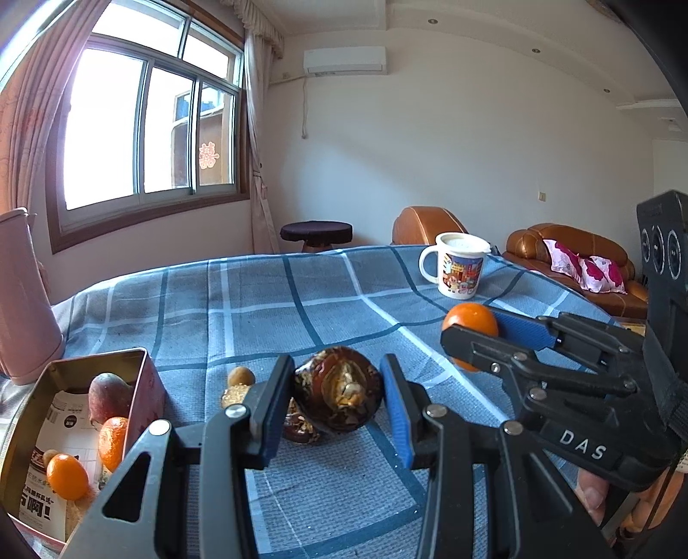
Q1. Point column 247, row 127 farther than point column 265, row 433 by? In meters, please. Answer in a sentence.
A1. Compared with point column 265, row 433, point column 247, row 127 is farther from the lens by 1.84m.

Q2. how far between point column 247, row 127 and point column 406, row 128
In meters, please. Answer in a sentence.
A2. The distance of point column 247, row 127 from point column 406, row 128 is about 1.45m.

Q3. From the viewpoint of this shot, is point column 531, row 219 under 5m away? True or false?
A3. True

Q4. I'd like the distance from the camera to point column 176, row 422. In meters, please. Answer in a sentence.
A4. The depth at point column 176, row 422 is 0.18m.

